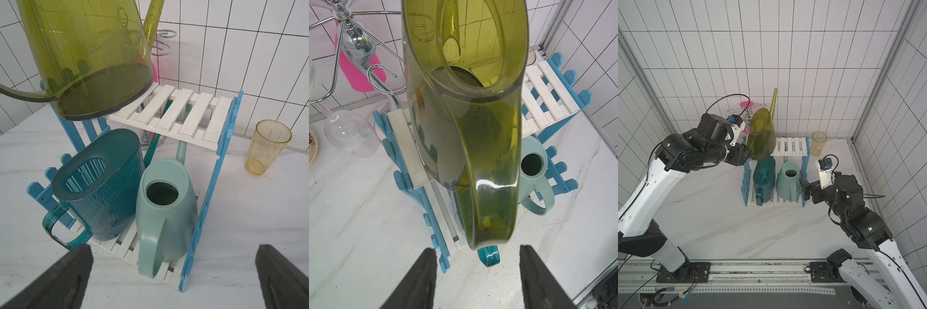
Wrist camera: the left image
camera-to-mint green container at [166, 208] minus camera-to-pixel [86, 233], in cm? -10.5
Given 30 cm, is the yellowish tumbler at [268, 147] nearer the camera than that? no
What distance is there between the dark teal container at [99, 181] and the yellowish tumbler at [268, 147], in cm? 39.0
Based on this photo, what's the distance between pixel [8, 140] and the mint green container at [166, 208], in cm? 70.5
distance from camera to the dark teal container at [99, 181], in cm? 28.5
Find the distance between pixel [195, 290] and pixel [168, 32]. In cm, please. 63.7
